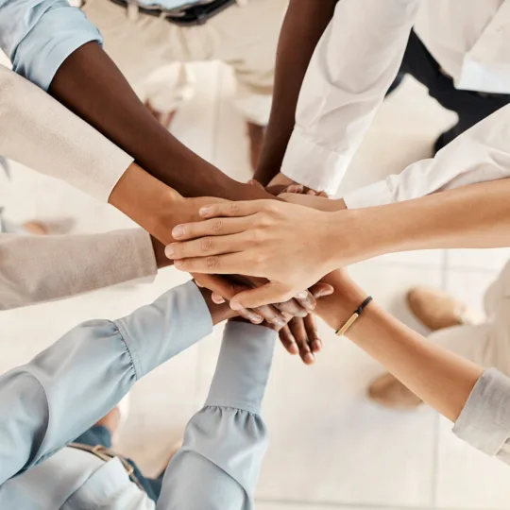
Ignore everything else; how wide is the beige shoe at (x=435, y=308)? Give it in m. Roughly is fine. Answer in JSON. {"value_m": 0.1}
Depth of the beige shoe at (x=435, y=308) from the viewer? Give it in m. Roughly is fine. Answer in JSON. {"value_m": 1.9}
